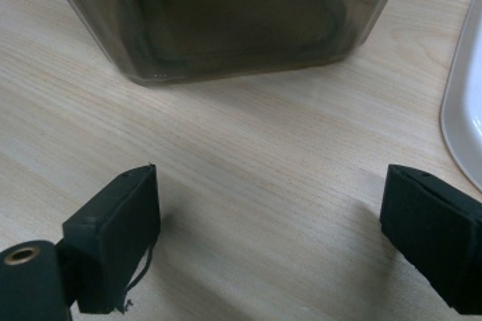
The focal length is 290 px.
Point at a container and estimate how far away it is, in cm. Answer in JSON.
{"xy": [170, 40], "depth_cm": 11.2}
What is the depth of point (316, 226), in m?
0.10
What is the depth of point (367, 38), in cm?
14.9
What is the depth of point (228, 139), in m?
0.12
